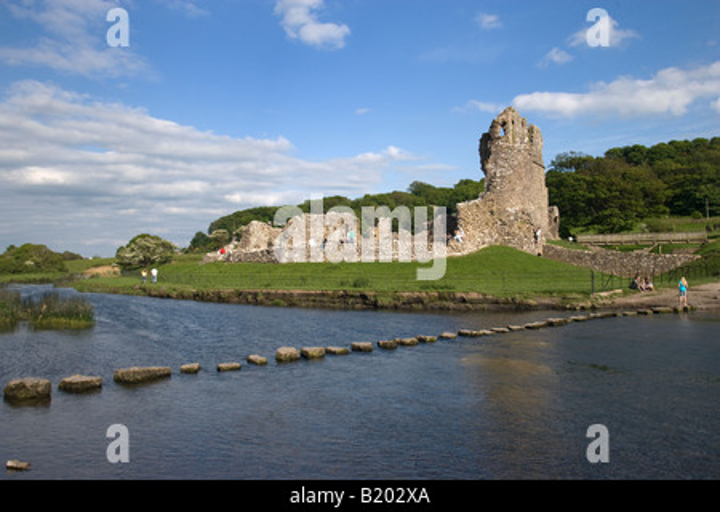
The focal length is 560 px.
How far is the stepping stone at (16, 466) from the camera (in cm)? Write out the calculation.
Edges: (5, 464), (30, 466)
Real size ~ 35.2 cm
Size in the image = sqrt((30 - 5)**2 + (466 - 464)**2) = 25 px
Depth = focal length * real size / size in the image = 560 * 35.2 / 25 = 788.5 cm
